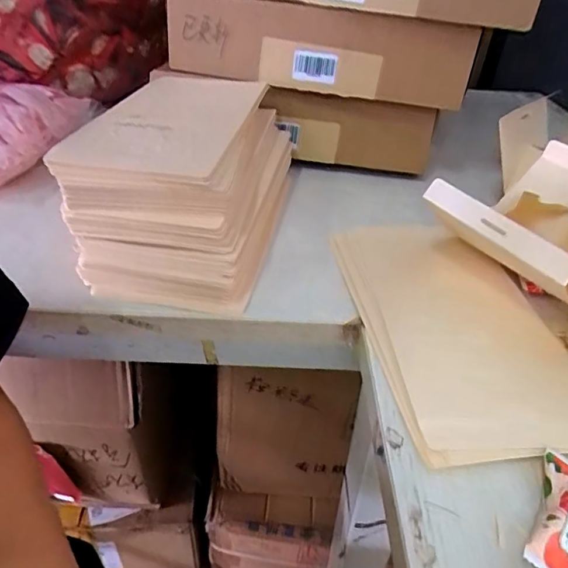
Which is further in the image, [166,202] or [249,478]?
[249,478]

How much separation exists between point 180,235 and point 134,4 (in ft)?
1.454

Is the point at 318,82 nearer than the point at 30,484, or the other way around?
the point at 30,484

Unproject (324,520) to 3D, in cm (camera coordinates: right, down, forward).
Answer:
(6.4, 37.7, 72.4)

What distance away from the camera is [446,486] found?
9.86 inches

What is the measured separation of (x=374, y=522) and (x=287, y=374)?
180 millimetres

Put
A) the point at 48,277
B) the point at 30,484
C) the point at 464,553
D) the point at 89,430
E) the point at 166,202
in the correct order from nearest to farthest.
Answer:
the point at 464,553, the point at 30,484, the point at 166,202, the point at 48,277, the point at 89,430

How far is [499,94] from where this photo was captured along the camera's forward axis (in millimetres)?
857

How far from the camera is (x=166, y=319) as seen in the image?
35.3 centimetres

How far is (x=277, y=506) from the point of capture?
0.717m

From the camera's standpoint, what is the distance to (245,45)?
0.524 m

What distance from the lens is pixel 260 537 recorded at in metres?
0.688

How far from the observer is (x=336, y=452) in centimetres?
62.6

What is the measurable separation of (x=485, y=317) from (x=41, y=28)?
61.0 centimetres

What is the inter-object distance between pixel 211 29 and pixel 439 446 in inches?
19.74

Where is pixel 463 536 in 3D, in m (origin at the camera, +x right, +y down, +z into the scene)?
(0.092, 0.128, 0.232)

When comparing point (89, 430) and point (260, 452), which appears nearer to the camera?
point (89, 430)

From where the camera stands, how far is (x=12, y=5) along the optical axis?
535 mm

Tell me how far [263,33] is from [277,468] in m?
0.578

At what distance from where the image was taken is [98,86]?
0.649 meters

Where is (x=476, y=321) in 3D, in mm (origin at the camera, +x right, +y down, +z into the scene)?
(148, 29, 350)

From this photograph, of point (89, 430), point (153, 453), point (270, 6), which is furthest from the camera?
point (153, 453)

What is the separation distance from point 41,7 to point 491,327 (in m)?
0.621
